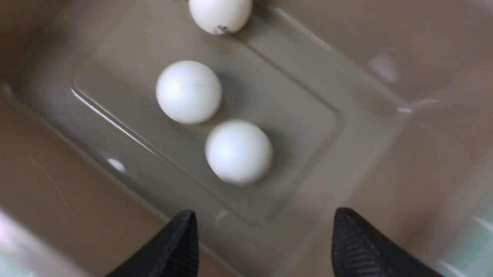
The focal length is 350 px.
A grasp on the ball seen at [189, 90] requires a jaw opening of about 0.040 m.
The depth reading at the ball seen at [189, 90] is 0.211 m.
